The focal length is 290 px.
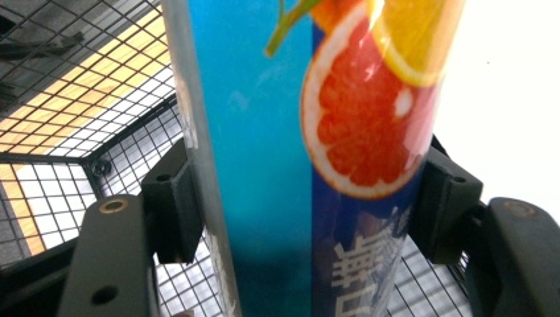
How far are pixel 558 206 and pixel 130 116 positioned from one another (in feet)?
0.965

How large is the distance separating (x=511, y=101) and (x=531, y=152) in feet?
0.112

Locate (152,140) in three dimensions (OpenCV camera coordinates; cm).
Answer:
(-9.8, -1.3, 22.2)

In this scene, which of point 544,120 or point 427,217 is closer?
point 427,217

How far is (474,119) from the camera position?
0.593ft

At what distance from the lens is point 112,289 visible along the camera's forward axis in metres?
0.050

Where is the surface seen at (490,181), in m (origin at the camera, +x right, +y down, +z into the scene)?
(0.133, 0.015, 0.178)

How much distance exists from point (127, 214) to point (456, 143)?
7.48 inches

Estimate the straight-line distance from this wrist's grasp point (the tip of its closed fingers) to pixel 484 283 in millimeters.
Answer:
64

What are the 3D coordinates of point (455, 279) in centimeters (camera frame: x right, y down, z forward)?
(11.0, 7.6, 17.7)

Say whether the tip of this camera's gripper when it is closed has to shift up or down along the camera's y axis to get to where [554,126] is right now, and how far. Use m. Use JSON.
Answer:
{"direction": "up", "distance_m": 0.026}

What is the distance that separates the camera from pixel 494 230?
2.50 inches

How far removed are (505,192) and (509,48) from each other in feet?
0.299

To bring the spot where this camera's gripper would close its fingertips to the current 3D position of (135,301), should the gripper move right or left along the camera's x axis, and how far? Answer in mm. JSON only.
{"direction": "left", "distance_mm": 35}

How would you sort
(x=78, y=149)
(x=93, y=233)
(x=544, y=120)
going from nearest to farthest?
(x=93, y=233) → (x=544, y=120) → (x=78, y=149)

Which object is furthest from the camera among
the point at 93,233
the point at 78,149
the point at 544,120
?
the point at 78,149

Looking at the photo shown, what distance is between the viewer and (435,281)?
7.03 inches

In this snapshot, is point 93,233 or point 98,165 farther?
point 98,165

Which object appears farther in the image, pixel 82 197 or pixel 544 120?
pixel 82 197

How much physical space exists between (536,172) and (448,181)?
15.1cm

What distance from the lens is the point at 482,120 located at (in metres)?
0.180

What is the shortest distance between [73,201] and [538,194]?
32.2cm

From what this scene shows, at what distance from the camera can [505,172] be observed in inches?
6.97

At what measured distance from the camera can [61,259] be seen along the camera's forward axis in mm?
64

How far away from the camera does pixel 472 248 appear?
0.074 m

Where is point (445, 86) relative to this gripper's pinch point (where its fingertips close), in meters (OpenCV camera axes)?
(0.098, -0.053, 0.072)

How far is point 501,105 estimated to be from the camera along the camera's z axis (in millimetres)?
179
